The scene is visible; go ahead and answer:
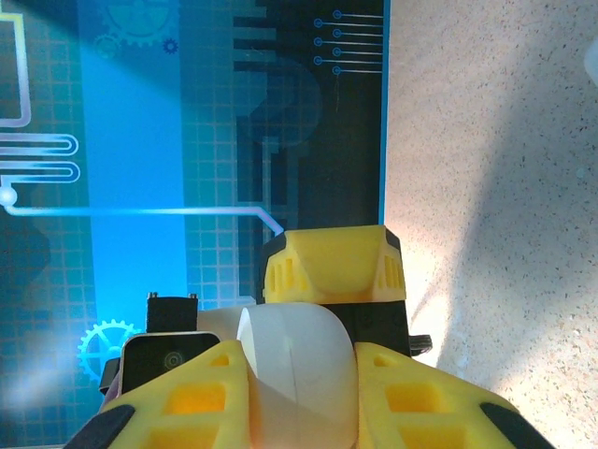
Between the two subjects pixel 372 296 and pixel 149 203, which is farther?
pixel 149 203

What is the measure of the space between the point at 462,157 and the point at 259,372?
0.427 meters

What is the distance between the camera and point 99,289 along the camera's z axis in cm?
76.2

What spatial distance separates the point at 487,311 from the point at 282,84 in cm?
57.9

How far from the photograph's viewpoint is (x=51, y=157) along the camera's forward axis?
2.372 ft

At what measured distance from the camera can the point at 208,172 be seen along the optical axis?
756 millimetres

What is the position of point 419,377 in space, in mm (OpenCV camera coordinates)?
(23, 29, 72)

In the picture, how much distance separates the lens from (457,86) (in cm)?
44.4

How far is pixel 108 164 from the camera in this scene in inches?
28.97

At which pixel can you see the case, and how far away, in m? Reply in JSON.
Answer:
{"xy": [294, 356], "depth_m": 0.078}

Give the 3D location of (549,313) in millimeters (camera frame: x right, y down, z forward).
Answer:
(206, 71, 299)

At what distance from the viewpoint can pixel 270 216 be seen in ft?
2.554

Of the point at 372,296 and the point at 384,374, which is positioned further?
the point at 372,296

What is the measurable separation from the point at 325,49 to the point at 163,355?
0.739 metres

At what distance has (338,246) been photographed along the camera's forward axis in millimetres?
123

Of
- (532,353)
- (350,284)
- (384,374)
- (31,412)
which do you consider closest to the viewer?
(384,374)

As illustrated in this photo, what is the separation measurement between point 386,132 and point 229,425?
2.475ft

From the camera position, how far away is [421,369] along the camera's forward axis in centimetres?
7.5
